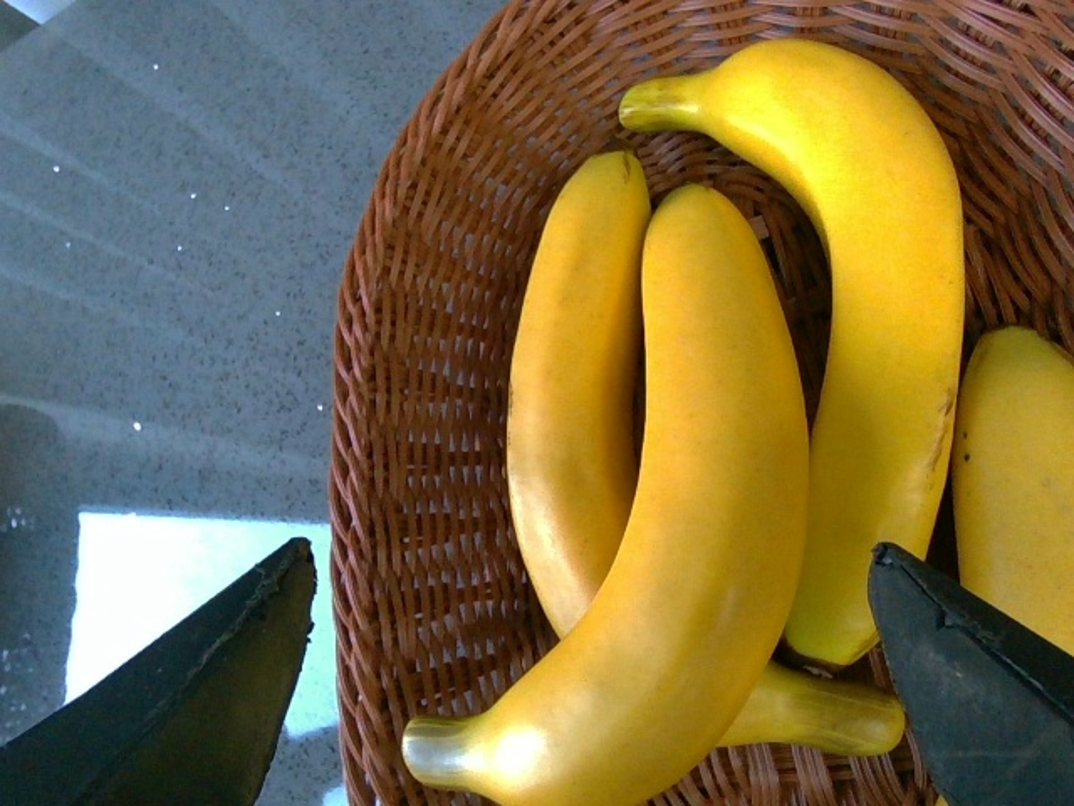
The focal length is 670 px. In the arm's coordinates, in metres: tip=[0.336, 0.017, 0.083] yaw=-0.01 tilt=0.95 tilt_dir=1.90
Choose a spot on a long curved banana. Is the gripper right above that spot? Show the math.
Long curved banana: at (643, 687)
Going straight down, the gripper lands at: (674, 591)
Gap right in the picture ≈ -0.008 m
Gap up in the picture ≈ -0.020 m
Picture right, in the arm's axes = (cos(yaw), sin(yaw)) = (cos(-0.01), sin(-0.01)) = (1.000, -0.010)
Picture up, in the arm's axes = (-sin(yaw), cos(yaw)) = (0.010, 1.000)
Move = gap right * picture right + gap up * picture up = -0.008 * (1.000, -0.010) + (-0.020) * (0.010, 1.000) = (-0.008, -0.020) m
New position = tip + move = (0.336, 0.017) + (-0.008, -0.020) = (0.328, -0.003) m
Distance to move = sqrt((-0.008)^2 + (-0.020)^2) = 0.022 m
Lined up (within 0.02 m)? 0.022 >= 0.02, so no
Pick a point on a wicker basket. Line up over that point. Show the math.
Wicker basket: at (442, 622)
Going straight down, the gripper lands at: (674, 591)
Gap right in the picture ≈ -0.085 m
Gap up in the picture ≈ -0.004 m
Picture right, in the arm's axes = (cos(yaw), sin(yaw)) = (cos(-0.01), sin(-0.01)) = (1.000, -0.010)
Picture up, in the arm's axes = (-sin(yaw), cos(yaw)) = (0.010, 1.000)
Move = gap right * picture right + gap up * picture up = -0.085 * (1.000, -0.010) + (-0.004) * (0.010, 1.000) = (-0.085, -0.003) m
New position = tip + move = (0.336, 0.017) + (-0.085, -0.003) = (0.251, 0.014) m
Distance to move = sqrt((-0.085)^2 + (-0.003)^2) = 0.085 m
Lined up already (within 0.02 m)? 0.085 >= 0.02, so no
